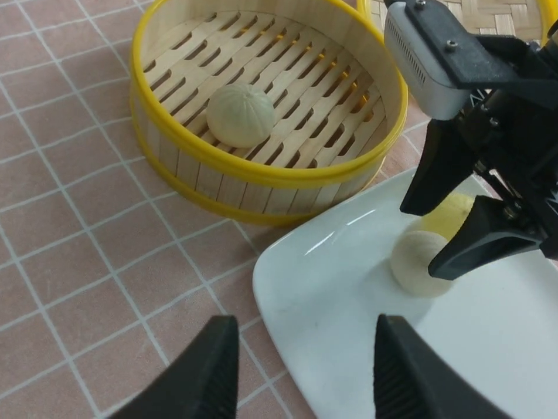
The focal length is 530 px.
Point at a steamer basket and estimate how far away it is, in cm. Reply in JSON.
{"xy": [295, 45], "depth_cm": 48.5}
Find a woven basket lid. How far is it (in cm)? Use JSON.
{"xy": [490, 14], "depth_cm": 57.7}
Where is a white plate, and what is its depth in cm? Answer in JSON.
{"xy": [513, 327], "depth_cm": 41.6}
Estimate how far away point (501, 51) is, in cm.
24.9
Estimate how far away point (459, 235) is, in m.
0.311
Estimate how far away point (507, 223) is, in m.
0.283
